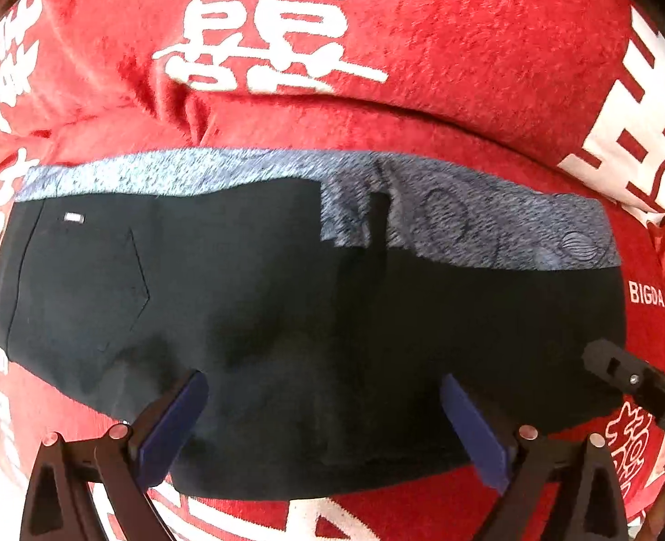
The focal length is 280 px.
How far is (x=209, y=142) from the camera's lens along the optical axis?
0.748ft

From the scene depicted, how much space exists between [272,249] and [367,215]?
61 mm

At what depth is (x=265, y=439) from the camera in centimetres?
13.5

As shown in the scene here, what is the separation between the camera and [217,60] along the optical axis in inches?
6.45

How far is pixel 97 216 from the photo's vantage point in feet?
0.574

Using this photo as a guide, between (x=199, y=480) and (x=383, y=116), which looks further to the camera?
(x=383, y=116)

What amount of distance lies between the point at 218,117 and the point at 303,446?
0.284m

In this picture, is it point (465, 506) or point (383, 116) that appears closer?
point (465, 506)

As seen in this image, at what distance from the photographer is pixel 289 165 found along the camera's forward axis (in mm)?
187

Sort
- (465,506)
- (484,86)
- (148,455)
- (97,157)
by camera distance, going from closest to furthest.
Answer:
(148,455), (465,506), (484,86), (97,157)

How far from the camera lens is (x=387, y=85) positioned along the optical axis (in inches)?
6.88

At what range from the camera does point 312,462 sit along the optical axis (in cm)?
12.9

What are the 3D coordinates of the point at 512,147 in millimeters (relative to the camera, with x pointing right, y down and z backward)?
(172, -121, -212)

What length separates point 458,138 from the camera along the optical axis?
220 mm

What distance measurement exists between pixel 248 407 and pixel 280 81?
22.6 centimetres

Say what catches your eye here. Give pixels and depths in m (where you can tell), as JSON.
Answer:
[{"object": "black pants", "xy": [275, 298], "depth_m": 0.160}, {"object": "red blanket", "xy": [458, 46]}]

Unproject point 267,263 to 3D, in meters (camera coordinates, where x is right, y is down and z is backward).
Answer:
(-0.039, -0.004, -0.167)

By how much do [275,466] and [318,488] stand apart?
2.9 centimetres
